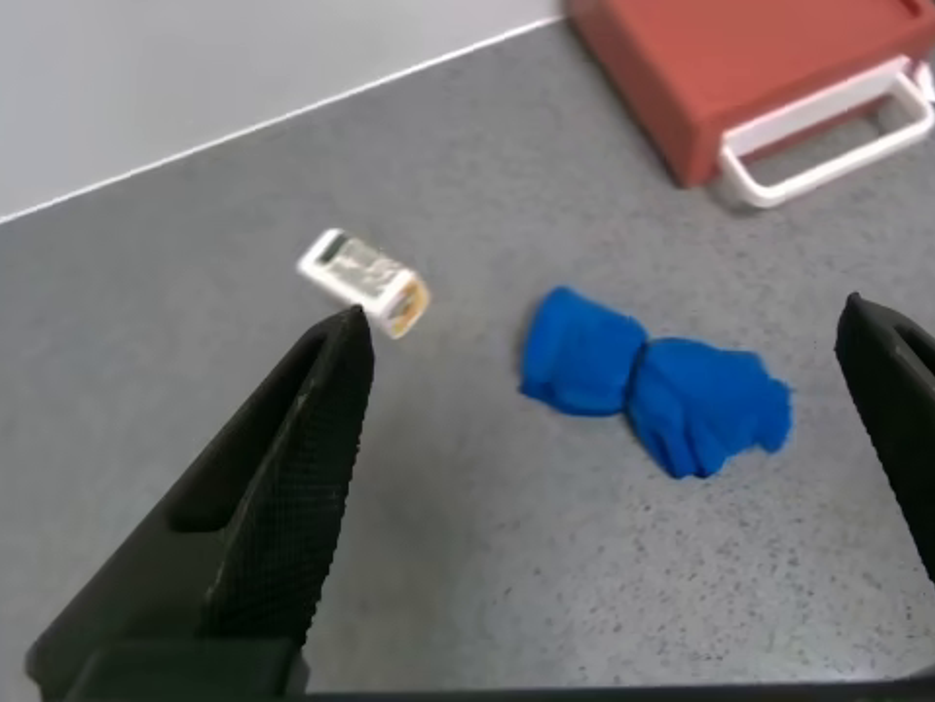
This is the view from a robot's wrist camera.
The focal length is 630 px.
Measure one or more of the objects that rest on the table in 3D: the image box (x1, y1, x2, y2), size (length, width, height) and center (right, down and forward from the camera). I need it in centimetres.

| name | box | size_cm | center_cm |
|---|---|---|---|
| blue cloth | [520, 287, 791, 478] | [16.4, 7.3, 5.7] | [11.2, 2.5, 38.2] |
| small white box | [298, 228, 430, 339] | [8.3, 4.2, 4.3] | [-6.8, -4.4, 45.8] |

